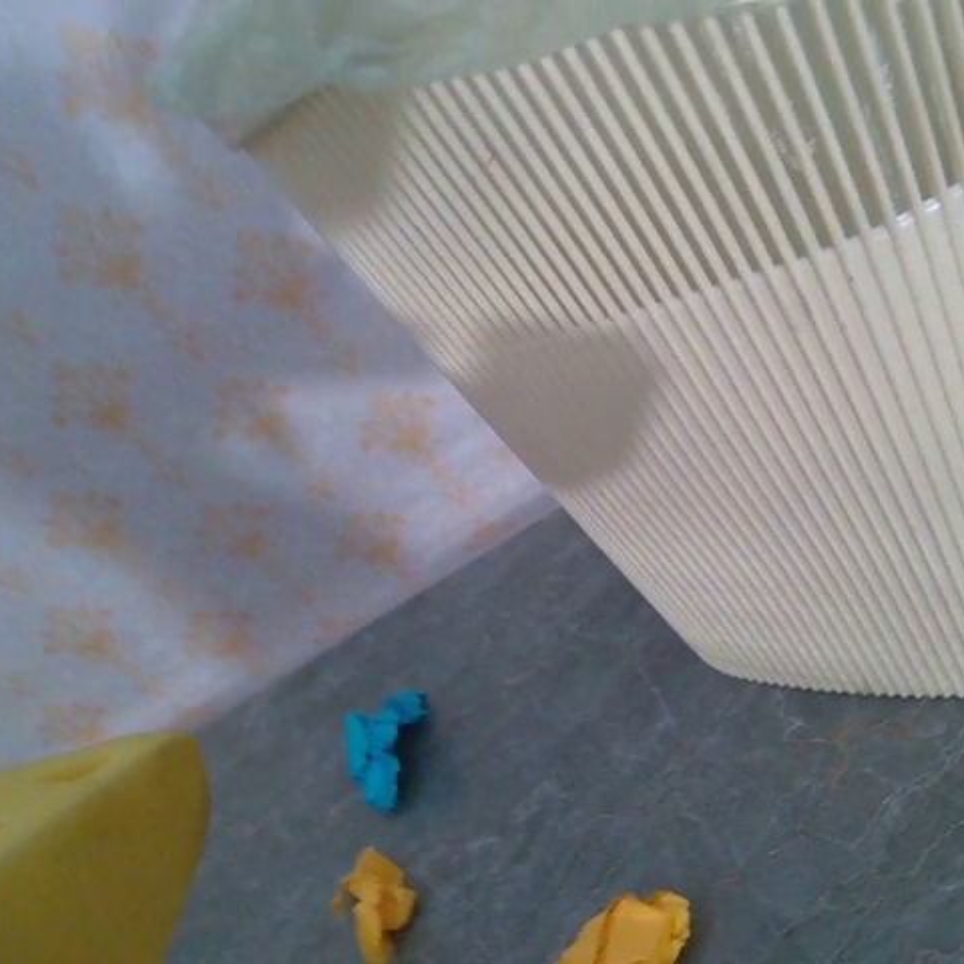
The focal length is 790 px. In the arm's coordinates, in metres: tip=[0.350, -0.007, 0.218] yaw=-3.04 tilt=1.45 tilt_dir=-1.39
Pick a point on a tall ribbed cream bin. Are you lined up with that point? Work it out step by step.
Tall ribbed cream bin: at (792, 402)
Going straight down, the gripper lands: below the picture
Error right in the picture ≈ 0.034 m
Error up in the picture ≈ 0.125 m
Picture right, in the arm's axes = (cos(yaw), sin(yaw)) = (cos(-3.04), sin(-3.04)) = (-0.995, -0.101)
Picture up, in the arm's axes = (-sin(yaw), cos(yaw)) = (0.101, -0.995)
Move = error right × picture right + error up × picture up = 0.034 × (-0.995, -0.101) + 0.125 × (0.101, -0.995) = (-0.021, -0.128) m
New position = tip + move = (0.350, -0.007) + (-0.021, -0.128) = (0.329, -0.135) m
Length of the move = √((-0.021)² + (-0.128)²) = 0.130 m
Lined up (within 0.02 m)? 0.130 ≥ 0.02, so no
